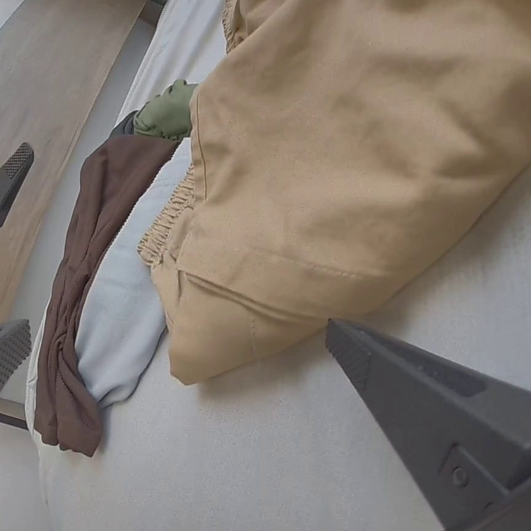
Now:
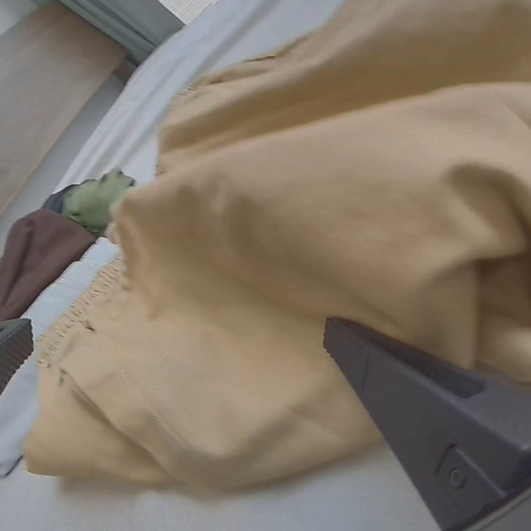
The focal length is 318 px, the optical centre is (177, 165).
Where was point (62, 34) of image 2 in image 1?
out of view
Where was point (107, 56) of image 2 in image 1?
[131, 1]
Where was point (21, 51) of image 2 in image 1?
[46, 13]
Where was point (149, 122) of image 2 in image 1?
[199, 35]
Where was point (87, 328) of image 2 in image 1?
[200, 209]
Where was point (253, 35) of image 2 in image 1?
out of view
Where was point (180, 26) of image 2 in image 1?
out of view
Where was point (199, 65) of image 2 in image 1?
out of view
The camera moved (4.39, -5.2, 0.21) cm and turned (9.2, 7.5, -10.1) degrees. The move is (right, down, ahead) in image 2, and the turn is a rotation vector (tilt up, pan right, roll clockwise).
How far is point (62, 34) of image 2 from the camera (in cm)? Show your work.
In image 1: out of view, so can't triangulate
Depth by eye ~ 111.9 cm
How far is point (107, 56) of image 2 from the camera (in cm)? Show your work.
In image 1: (131, 1)
Lens distortion: too large to triangulate
Depth by eye ~ 118.7 cm
